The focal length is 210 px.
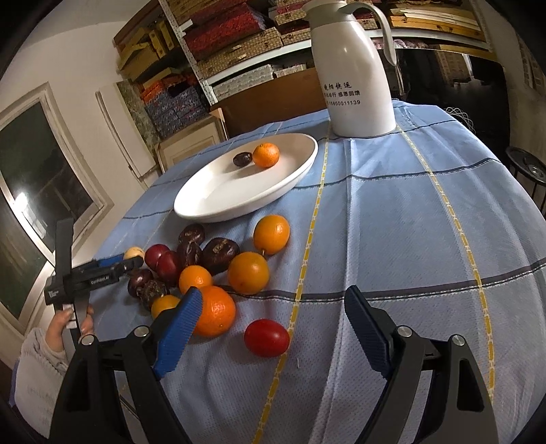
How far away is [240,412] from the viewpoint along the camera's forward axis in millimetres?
108

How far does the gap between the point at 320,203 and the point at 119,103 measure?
1712 mm

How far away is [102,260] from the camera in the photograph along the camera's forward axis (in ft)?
0.920

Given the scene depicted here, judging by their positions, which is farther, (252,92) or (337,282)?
(252,92)

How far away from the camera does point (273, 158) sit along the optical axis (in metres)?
0.342

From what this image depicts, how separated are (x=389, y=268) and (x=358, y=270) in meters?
0.028

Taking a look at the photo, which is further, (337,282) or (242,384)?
(337,282)

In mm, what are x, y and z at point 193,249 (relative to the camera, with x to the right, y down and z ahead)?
(-90, 19, 221)

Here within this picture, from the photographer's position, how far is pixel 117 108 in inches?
40.05

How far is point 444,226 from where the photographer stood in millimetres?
154

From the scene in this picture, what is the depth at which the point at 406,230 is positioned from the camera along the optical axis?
172 mm

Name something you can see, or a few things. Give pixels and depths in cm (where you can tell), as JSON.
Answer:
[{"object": "dark date-like fruit", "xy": [242, 159], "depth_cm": 39.5}, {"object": "white plate", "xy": [218, 205]}, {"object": "large orange", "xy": [215, 311], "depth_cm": 15.2}, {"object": "small red fruit", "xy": [267, 337], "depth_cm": 12.8}, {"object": "mandarin", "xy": [266, 154], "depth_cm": 33.6}, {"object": "white jug", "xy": [358, 79], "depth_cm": 26.9}]

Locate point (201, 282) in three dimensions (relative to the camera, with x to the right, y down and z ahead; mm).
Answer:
(-70, 48, 189)

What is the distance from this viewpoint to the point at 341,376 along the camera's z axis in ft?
0.358

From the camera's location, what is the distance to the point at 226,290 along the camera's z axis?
20.0 cm

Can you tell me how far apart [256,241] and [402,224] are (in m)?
0.146

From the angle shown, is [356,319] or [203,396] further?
[203,396]

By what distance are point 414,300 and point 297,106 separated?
117.8 centimetres
